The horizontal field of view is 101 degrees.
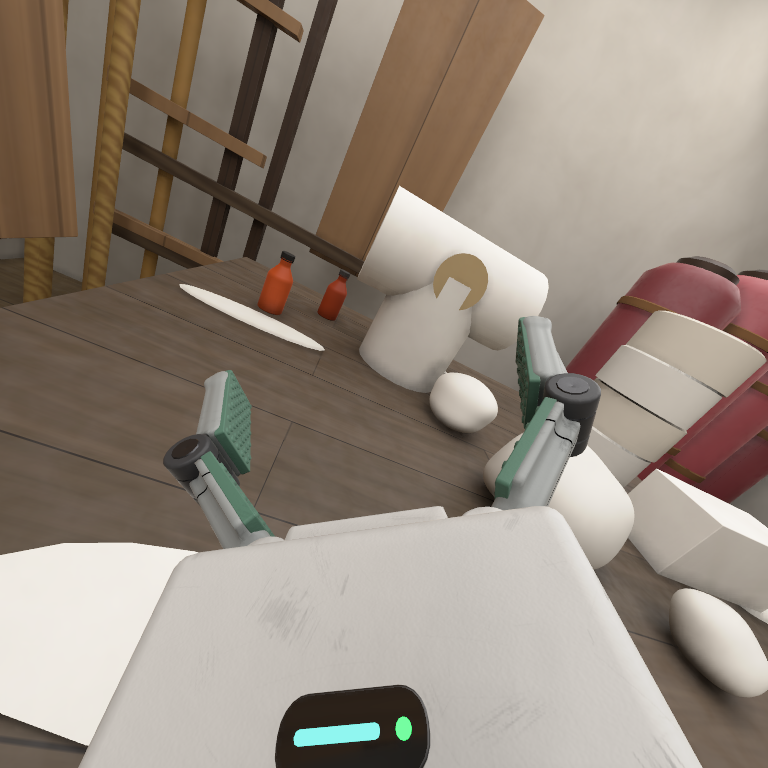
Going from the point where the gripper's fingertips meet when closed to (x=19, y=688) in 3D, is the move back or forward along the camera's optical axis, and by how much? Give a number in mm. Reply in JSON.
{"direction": "forward", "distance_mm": 23}

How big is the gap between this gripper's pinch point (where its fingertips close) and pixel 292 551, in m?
0.108

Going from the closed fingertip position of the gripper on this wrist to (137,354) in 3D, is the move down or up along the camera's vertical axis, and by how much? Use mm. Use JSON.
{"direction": "up", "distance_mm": 34}

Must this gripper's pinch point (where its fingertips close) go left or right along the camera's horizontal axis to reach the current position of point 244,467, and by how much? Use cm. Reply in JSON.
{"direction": "left", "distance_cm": 5.2}

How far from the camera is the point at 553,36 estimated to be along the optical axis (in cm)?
146.9

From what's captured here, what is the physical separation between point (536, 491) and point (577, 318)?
7.788 ft

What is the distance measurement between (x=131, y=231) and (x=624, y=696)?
6.432 feet

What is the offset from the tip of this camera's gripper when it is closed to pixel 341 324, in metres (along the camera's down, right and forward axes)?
(-0.191, -0.139, 0.905)

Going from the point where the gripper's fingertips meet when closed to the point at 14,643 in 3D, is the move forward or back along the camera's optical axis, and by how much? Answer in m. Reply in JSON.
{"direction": "forward", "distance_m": 0.036}

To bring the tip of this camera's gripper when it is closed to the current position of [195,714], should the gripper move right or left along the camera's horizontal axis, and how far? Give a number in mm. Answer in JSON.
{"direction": "left", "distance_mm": 21}

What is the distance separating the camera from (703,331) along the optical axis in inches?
32.23

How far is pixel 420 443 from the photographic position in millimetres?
644

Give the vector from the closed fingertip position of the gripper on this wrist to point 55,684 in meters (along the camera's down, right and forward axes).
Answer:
(0.189, -0.192, 0.030)

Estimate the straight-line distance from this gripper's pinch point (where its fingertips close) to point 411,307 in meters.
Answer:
0.655

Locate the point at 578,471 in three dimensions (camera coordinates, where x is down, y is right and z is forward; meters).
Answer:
(0.134, 0.298, 0.482)

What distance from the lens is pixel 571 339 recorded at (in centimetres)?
212.5

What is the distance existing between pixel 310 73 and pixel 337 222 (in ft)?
1.739

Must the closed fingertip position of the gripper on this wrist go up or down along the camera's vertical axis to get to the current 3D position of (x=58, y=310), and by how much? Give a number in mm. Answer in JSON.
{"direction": "up", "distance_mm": 99}

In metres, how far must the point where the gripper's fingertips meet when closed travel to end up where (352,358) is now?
0.704

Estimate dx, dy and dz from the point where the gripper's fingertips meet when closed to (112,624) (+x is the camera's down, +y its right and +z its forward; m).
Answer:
(0.178, -0.185, 0.062)
